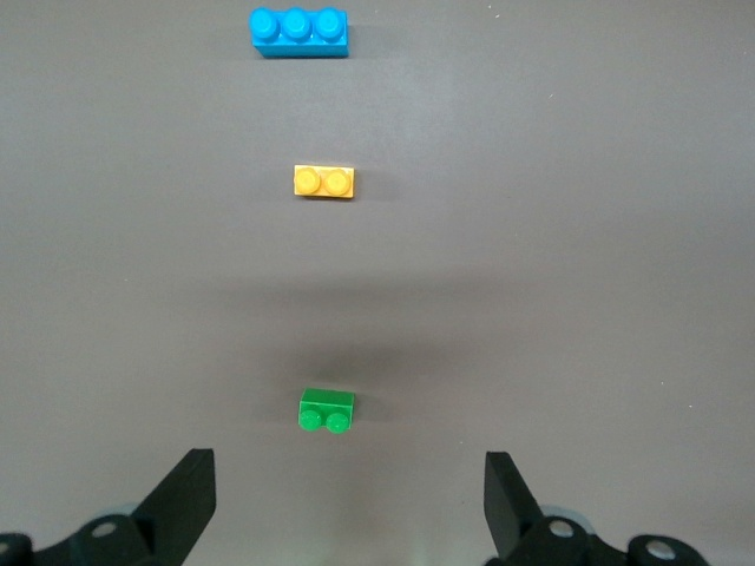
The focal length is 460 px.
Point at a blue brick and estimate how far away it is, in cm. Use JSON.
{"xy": [295, 32], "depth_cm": 44.0}
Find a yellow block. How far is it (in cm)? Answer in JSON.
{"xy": [313, 179], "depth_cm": 47.6}
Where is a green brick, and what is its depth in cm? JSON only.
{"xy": [323, 407], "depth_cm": 53.9}
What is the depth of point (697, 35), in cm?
49.2
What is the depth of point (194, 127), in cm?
50.4
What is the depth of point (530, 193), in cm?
52.7
